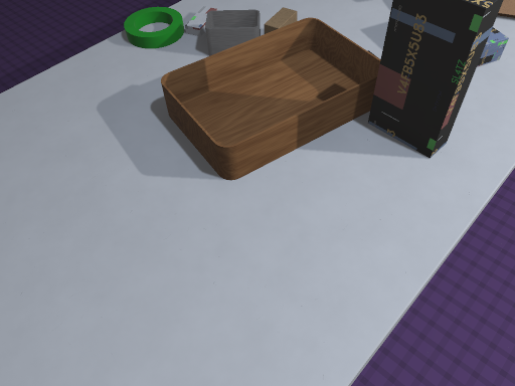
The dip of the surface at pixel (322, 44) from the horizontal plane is 90 degrees.
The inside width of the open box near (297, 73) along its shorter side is 19.2 centimetres.
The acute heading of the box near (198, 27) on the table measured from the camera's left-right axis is 67 degrees.
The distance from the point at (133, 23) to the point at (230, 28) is 21.5 centimetres.
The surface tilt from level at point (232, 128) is 0 degrees.
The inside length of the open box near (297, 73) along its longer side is 29.8 centimetres.
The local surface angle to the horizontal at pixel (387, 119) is 90 degrees.
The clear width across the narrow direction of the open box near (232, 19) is 5.7 centimetres.
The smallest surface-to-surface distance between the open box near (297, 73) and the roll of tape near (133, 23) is 16.8 centimetres.
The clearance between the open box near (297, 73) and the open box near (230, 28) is 3.7 centimetres.
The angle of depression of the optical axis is 50 degrees.
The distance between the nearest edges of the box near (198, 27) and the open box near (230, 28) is 2.5 centimetres.
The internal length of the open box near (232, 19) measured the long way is 8.9 centimetres.
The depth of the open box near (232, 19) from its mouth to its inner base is 5.4 centimetres.
